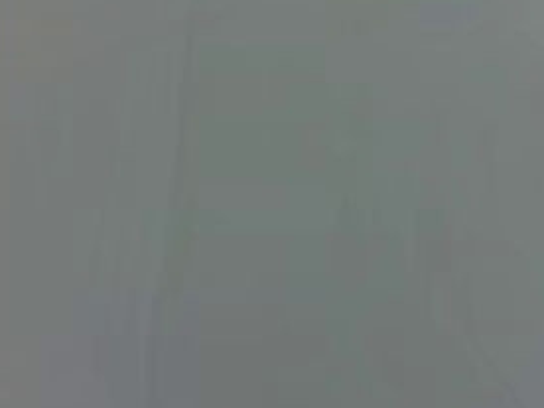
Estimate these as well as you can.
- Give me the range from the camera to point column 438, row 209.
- approximately 46.7cm
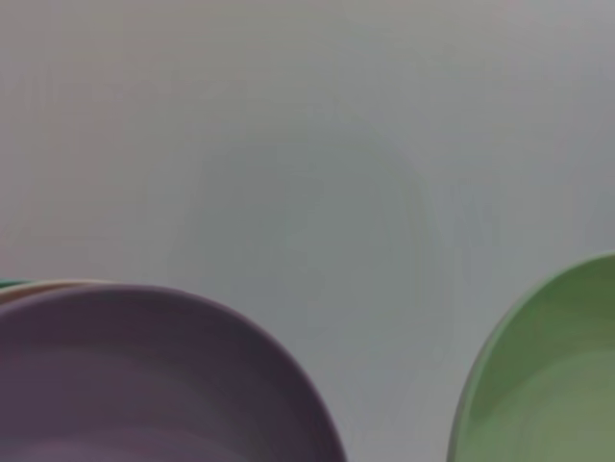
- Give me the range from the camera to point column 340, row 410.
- approximately 43.6cm
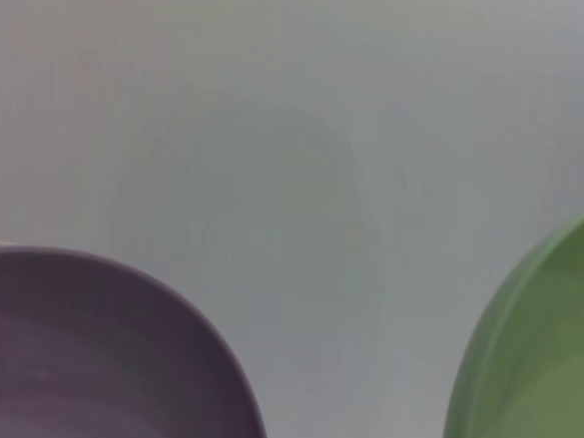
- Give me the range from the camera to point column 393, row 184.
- approximately 49.9cm
